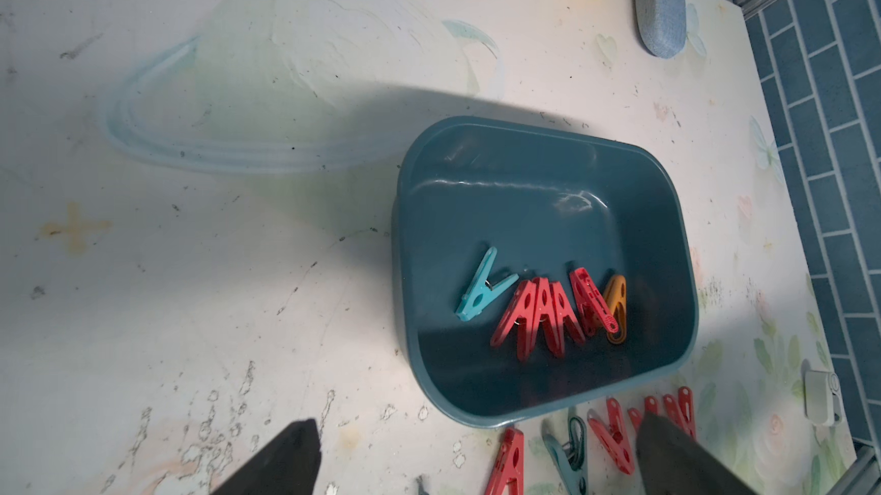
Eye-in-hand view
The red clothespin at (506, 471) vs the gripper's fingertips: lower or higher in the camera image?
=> lower
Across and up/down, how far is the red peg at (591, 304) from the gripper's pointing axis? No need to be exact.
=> right: 95 millimetres, then down: 97 millimetres
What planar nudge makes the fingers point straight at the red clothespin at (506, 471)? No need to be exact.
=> right: 19 millimetres, then down: 159 millimetres
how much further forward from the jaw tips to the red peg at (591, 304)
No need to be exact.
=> approximately 166 millimetres
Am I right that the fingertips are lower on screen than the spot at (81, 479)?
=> no
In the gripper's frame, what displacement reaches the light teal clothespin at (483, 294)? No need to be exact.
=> right: 3 millimetres, then down: 65 millimetres, then forward: 138 millimetres
